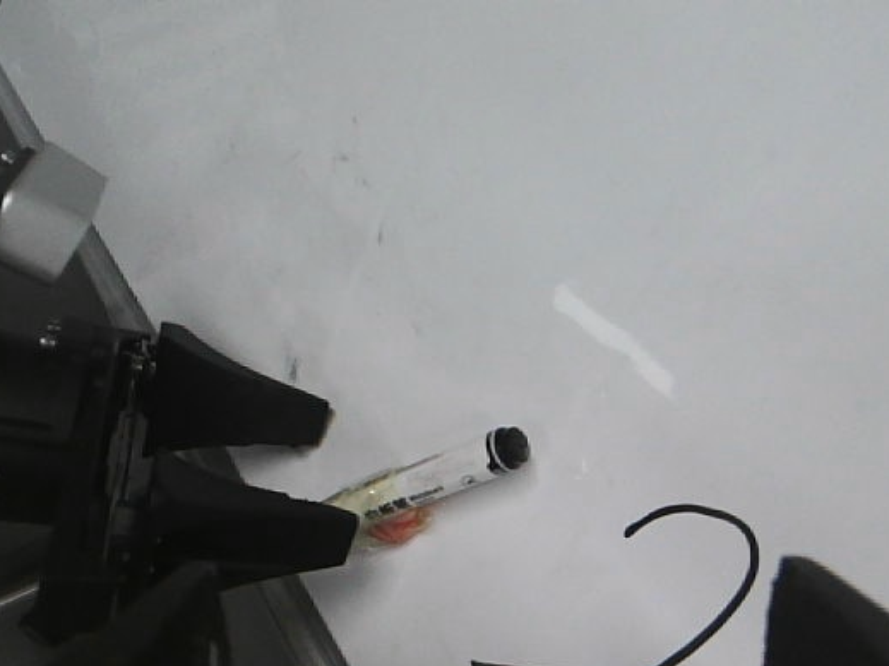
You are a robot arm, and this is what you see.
**Tell me the sideways distance I'd have to cover to line up with the marker seen at <394, 495>.**
3.9 cm left or so.

